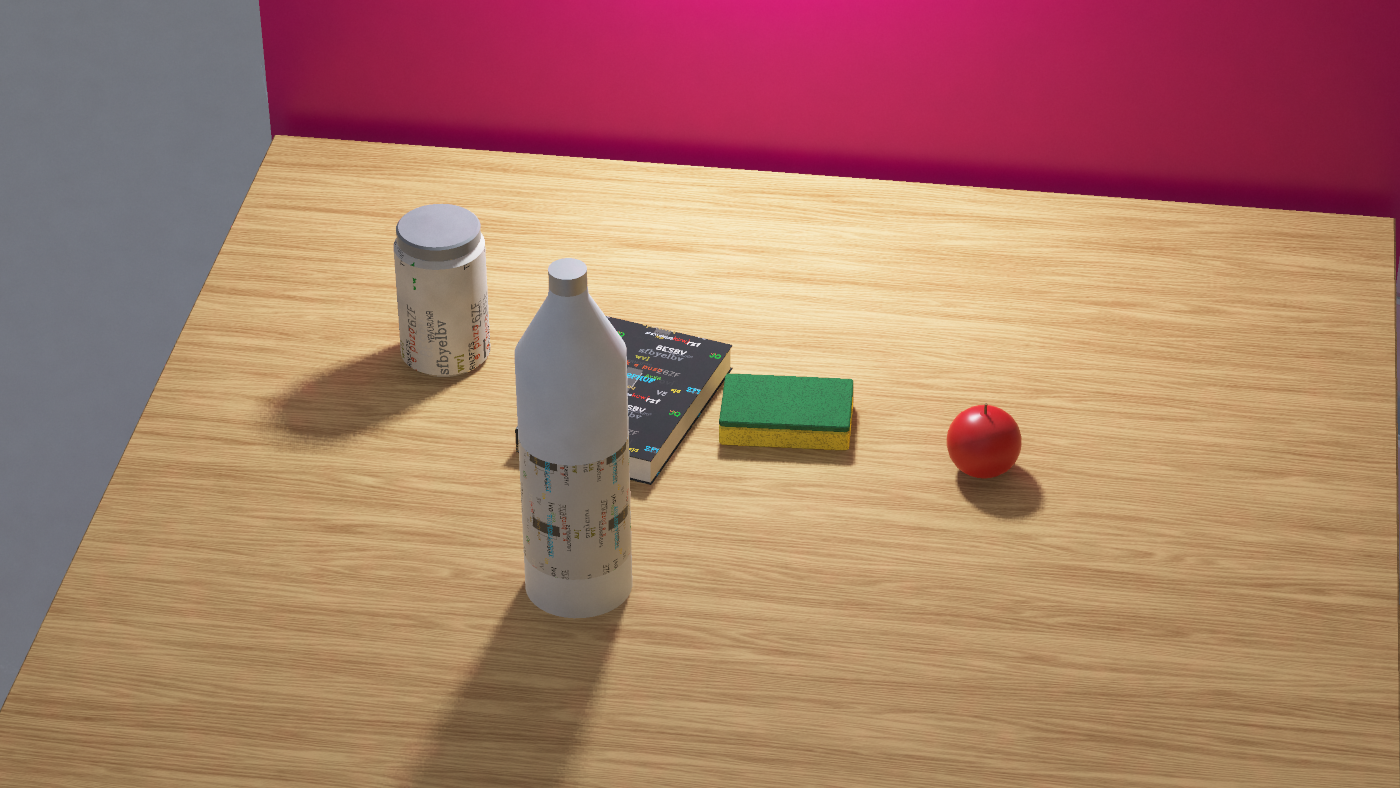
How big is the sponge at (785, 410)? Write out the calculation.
Actual span ≈ 11.2 cm
Edge pixels: (721, 408), (851, 414)
Span in pixels = √((851 − 721)² + (414 − 408)²) = 130 px
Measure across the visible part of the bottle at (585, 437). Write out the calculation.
Actual span ≈ 8.7 cm
Edge pixels: (518, 439), (628, 436)
Span in pixels = √((628 − 518)² + (439 − 436)²) = 110 px
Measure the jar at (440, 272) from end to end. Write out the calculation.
Actual span ≈ 15.4 cm
Edge pixels: (436, 204), (448, 376)
Span in pixels = √((448 − 436)² + (376 − 204)²) = 172 px
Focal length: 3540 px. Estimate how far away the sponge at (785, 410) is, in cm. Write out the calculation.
Distance from the camera = focal length × actual span / span in pixels = 3540 × 11.2 / 130 = 305.0 cm
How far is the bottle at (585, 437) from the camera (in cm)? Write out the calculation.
Distance from the camera = focal length × actual span / span in pixels = 3540 × 8.7 / 110 = 280.0 cm
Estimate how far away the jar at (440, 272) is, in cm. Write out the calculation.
Distance from the camera = focal length × actual span / span in pixels = 3540 × 15.4 / 172 = 317.0 cm
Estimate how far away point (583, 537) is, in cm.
282.2
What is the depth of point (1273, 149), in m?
3.35
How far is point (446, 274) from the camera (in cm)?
307.5
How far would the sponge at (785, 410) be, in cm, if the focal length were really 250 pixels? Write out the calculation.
Distance from the camera = focal length × actual span / span in pixels = 250 × 11.2 / 130 = 21.5 cm
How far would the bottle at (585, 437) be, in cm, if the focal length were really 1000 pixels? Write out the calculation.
Distance from the camera = focal length × actual span / span in pixels = 1000 × 8.7 / 110 = 79.1 cm
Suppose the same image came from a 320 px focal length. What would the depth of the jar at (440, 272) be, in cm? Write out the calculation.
Distance from the camera = focal length × actual span / span in pixels = 320 × 15.4 / 172 = 28.7 cm
